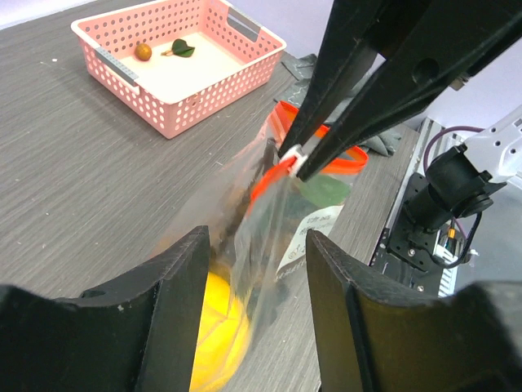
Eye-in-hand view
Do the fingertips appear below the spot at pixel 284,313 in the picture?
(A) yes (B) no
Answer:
B
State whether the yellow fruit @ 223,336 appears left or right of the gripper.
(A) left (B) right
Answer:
A
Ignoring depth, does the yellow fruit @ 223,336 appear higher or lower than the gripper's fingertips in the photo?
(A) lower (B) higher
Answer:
A
